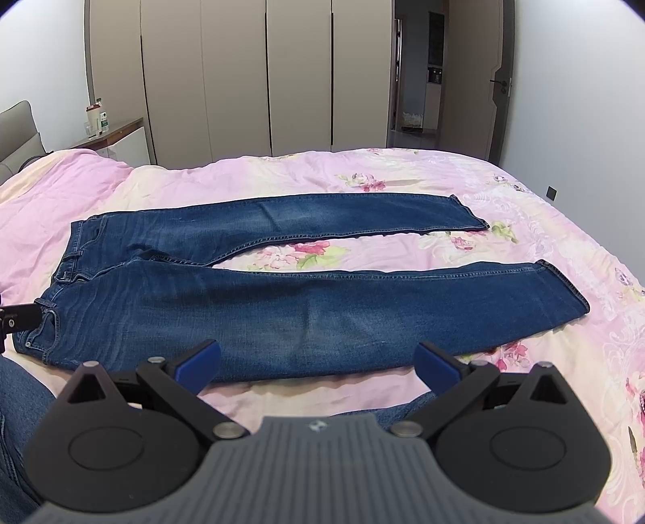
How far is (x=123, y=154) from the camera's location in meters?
1.301

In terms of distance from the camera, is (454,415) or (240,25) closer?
(454,415)

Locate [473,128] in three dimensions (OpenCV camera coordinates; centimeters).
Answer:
(131.9, -121.6, 214.9)

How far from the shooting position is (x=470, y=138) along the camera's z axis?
221.7 cm

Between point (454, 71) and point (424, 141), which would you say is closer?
point (454, 71)

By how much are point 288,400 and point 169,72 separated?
6.727 ft

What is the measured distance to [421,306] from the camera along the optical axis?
0.413 meters

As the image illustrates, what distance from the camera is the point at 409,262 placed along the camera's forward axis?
0.507m

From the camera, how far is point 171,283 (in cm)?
41.6

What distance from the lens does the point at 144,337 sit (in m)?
0.352

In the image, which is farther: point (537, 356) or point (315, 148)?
point (315, 148)

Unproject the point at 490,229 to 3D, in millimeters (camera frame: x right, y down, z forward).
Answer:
(404, -96, 629)

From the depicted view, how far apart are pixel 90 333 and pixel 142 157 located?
1701 millimetres

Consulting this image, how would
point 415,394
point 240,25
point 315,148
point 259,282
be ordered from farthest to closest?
point 315,148, point 240,25, point 259,282, point 415,394

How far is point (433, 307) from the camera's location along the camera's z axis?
0.411 m

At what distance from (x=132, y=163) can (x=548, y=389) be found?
193.1 centimetres

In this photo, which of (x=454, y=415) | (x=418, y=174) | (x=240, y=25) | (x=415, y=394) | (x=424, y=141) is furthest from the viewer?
(x=424, y=141)

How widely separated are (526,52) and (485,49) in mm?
372

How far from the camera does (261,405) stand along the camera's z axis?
0.305m

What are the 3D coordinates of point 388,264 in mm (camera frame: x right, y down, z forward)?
(115, -9, 501)

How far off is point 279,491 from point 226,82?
6.773 feet

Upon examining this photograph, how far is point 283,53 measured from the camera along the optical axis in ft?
5.026

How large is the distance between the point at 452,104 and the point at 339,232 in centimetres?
255.4
